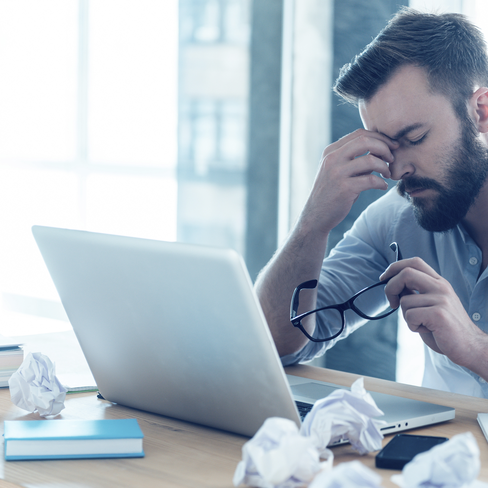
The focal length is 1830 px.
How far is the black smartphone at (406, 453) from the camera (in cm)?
224.4
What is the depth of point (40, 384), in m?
2.41
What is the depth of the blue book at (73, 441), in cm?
225.2
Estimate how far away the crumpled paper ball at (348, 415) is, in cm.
223.7
